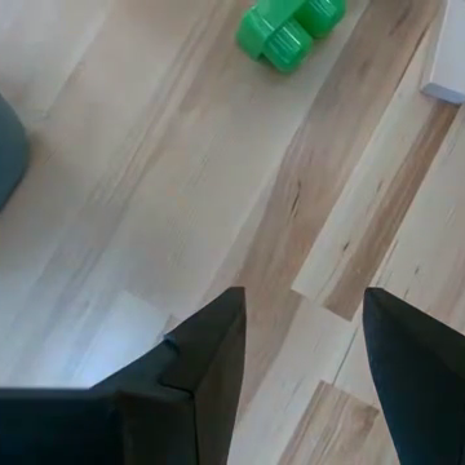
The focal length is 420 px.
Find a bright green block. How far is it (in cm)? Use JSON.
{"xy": [283, 23], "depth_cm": 23.7}
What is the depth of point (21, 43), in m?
0.246
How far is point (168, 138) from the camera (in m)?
0.254
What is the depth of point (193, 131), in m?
0.257
